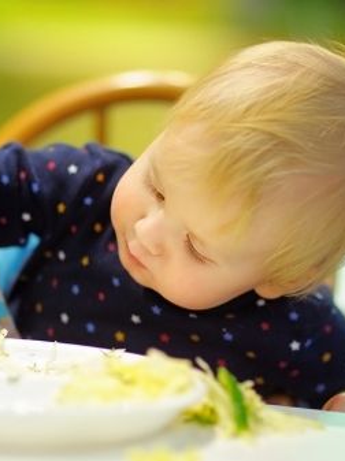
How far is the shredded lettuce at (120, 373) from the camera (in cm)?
114.1
